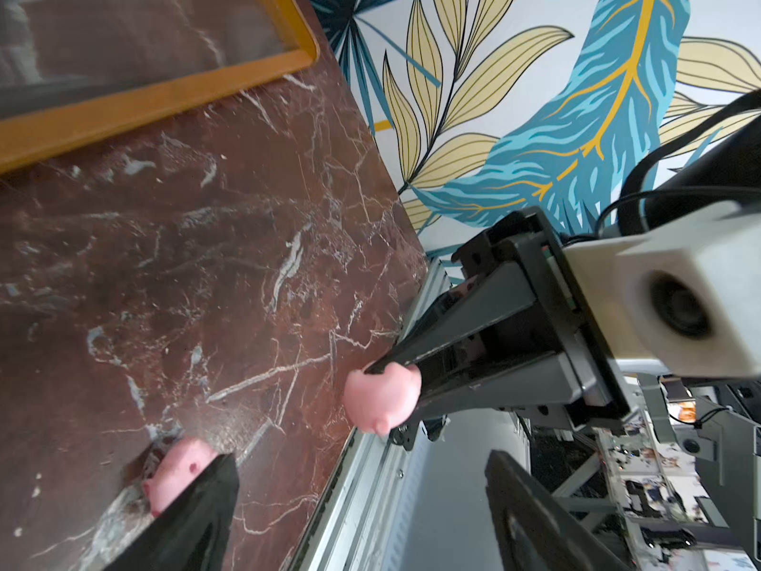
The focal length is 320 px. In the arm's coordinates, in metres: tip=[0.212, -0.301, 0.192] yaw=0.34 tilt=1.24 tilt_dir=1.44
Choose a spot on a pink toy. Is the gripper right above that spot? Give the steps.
Pink toy: at (379, 397)
Going straight down, the gripper lands at: (122, 476)
Gap right in the picture ≈ 0.021 m
Gap up in the picture ≈ 0.023 m
Picture right, in the arm's axes = (cos(yaw), sin(yaw)) = (cos(0.34), sin(0.34)) = (0.943, 0.333)
Picture up, in the arm's axes = (-sin(yaw), cos(yaw)) = (-0.333, 0.943)
Move = gap right * picture right + gap up * picture up = 0.021 * (0.943, 0.333) + 0.023 * (-0.333, 0.943) = (0.012, 0.029) m
Target = tip + move = (0.212, -0.301) + (0.012, 0.029) = (0.224, -0.272) m
Distance to move = sqrt(0.012^2 + 0.029^2) = 0.031 m
Lined up (within 0.02 m)? 0.031 >= 0.02, so no
